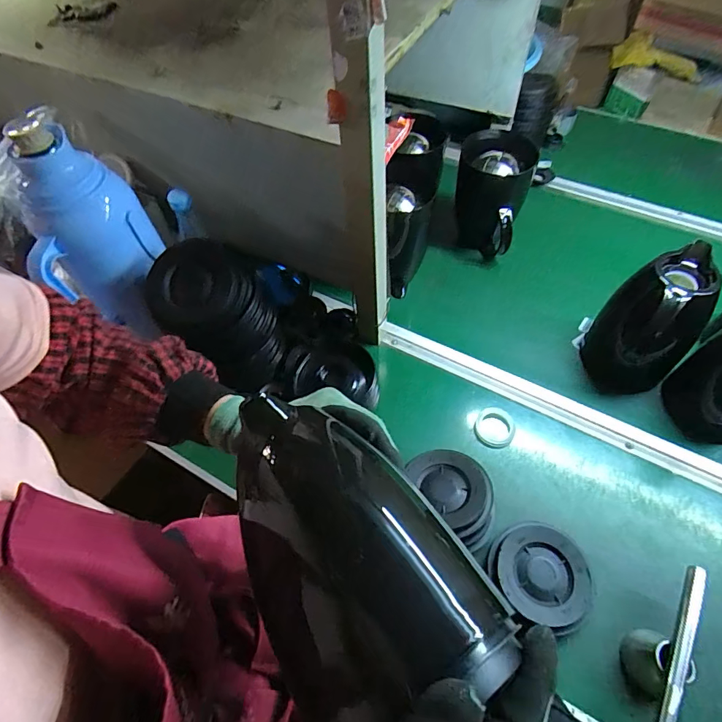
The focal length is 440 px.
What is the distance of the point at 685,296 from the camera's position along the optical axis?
0.52m

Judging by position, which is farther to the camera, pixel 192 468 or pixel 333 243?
pixel 333 243

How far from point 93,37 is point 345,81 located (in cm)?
57.0

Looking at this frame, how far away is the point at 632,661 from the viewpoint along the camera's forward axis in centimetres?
46.8

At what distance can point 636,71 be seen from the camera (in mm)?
1828

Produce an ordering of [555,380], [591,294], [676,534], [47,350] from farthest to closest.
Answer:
[591,294], [555,380], [676,534], [47,350]

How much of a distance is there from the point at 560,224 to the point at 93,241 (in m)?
0.80

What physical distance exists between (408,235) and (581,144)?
0.57m

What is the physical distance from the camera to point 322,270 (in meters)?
0.79

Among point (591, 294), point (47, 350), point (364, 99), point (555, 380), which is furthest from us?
point (591, 294)

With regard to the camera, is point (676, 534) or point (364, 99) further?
point (676, 534)

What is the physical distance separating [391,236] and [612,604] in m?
0.58

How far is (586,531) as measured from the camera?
0.56m

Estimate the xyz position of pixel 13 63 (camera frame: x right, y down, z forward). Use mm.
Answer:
(-613, -526, 774)

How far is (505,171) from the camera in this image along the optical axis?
70.1 centimetres

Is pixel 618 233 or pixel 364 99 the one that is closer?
pixel 364 99

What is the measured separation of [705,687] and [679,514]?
182 millimetres

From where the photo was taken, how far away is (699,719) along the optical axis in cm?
45.4

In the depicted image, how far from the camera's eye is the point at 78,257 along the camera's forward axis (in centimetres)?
53.6

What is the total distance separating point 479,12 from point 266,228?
500mm

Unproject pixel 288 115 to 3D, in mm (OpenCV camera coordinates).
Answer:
(-88, -299, 534)

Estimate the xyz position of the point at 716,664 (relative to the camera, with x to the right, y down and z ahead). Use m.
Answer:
(0.390, 0.333, 0.482)

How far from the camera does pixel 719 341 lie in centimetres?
56.4
